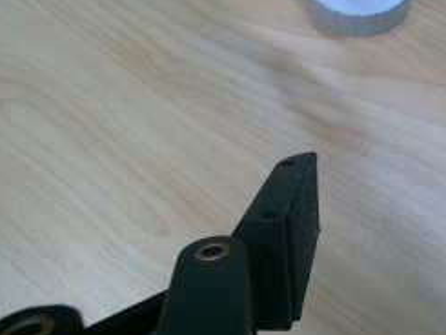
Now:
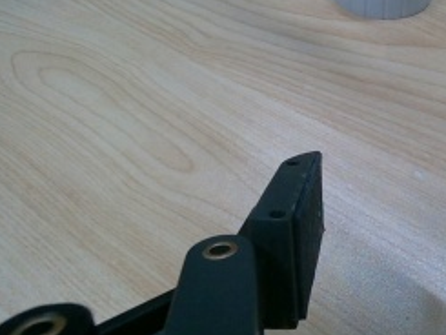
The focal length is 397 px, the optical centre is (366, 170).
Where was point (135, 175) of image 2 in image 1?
[113, 239]
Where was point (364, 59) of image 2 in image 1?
[333, 94]
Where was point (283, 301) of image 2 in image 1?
on the gripper
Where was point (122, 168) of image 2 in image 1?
[100, 230]
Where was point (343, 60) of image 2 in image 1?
[310, 96]
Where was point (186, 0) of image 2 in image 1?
[145, 2]
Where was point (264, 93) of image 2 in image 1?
[231, 140]
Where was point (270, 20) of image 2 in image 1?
[236, 36]
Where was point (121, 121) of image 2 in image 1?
[92, 172]
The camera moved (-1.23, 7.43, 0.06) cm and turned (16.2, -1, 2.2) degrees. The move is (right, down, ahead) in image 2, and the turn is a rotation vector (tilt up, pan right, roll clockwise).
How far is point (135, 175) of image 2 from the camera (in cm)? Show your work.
Match in image 1: (113, 239)
Lens distortion: small
Corrected for the turn = (113, 239) rotated by (-16.2, 1, -2.2) degrees = (103, 373)
Shift in y = 373 − 175 = 198 px
Pixels from centre = 373 − 170 = 203 px
Depth = (focal length × move down − pixels from centre × move ahead) ÷ shift = (397 × 7.43 − 203 × 0.06) ÷ 198 = (2949.71 − 12.18) ÷ 198 = 2937.53 ÷ 198 = 14.8 cm
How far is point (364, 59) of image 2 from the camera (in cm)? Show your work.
Match in image 1: (333, 94)
Lens distortion: small
Corrected for the turn = (333, 94) rotated by (-16.2, 1, -2.2) degrees = (340, 208)
Shift in y = 208 − 59 = 149 px
Pixels from centre = 208 − 170 = 38 px
Depth = (focal length × move down − pixels from centre × move ahead) ÷ shift = (397 × 7.43 − 38 × 0.06) ÷ 149 = (2949.71 − 2.28) ÷ 149 = 2947.43 ÷ 149 = 19.8 cm
